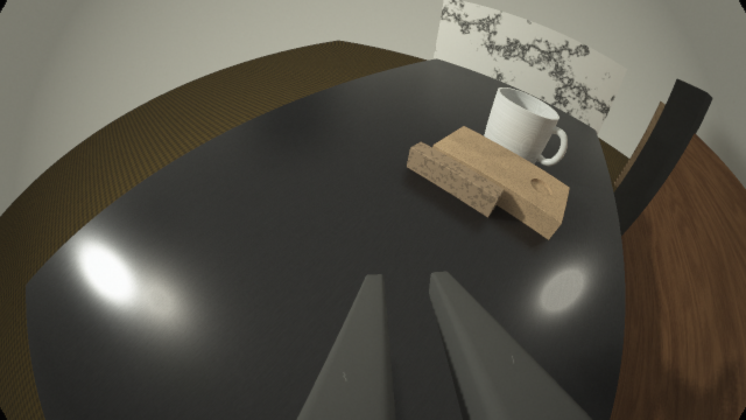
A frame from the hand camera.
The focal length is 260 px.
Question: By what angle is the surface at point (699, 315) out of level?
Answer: roughly 90°

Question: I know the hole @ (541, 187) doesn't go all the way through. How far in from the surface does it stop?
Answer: roughly 0.5 cm

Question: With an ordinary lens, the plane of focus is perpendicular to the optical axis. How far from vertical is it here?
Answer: roughly 46°

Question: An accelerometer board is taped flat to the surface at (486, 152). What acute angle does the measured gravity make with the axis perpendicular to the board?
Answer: roughly 0°

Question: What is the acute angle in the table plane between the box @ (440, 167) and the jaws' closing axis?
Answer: roughly 44°

